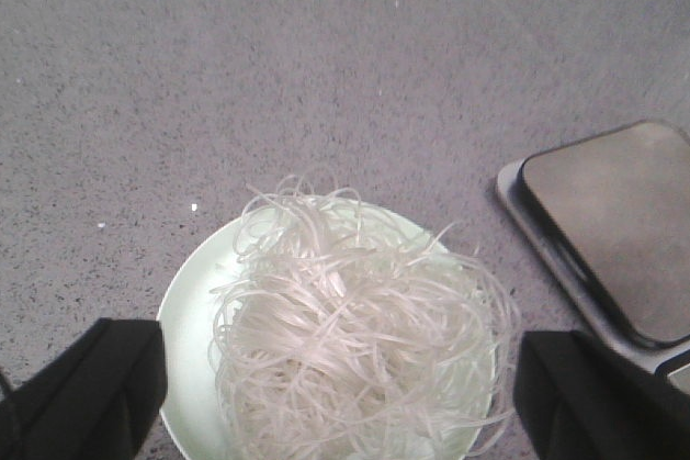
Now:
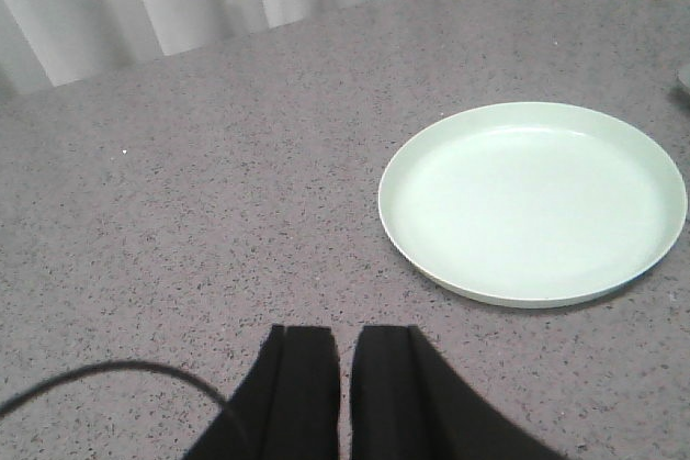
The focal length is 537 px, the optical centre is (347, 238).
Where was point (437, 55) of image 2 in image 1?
[245, 86]
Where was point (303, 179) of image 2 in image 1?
[55, 283]
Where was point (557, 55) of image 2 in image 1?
[381, 112]
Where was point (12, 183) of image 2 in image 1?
out of view
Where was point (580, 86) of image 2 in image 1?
[401, 163]
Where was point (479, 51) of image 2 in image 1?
[296, 88]
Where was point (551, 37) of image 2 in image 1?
[375, 83]
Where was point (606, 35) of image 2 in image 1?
[431, 90]
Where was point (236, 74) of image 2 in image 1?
out of view
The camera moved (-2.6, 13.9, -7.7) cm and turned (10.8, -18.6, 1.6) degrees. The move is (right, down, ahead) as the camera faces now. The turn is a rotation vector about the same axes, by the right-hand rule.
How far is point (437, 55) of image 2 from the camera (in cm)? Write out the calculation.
Match in image 1: (245, 86)
Lens distortion: small
Without the rotation = (245, 86) rotated by (-10.8, 18.6, -1.6) degrees = (419, 193)
Shift in y = 193 − 55 = 138 px
Pixels from centre = 193 − 238 = -45 px
Depth = (focal length × move down − pixels from centre × move ahead) ÷ shift = (537 × 13.9 − (-45) × (-7.7)) ÷ 138 = (7464.3 − 346.5) ÷ 138 = 7117.8 ÷ 138 = 51.6 cm
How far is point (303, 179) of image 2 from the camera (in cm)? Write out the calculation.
Match in image 1: (55, 283)
Lens distortion: small
Without the rotation = (55, 283) rotated by (-10.8, 18.6, -1.6) degrees = (250, 383)
Shift in y = 383 − 179 = 204 px
Pixels from centre = 383 − 238 = 145 px
Depth = (focal length × move down − pixels from centre × move ahead) ÷ shift = (537 × 13.9 − 145 × (-7.7)) ÷ 204 = (7464.3 − (-1116.5)) ÷ 204 = 8580.8 ÷ 204 = 42.1 cm
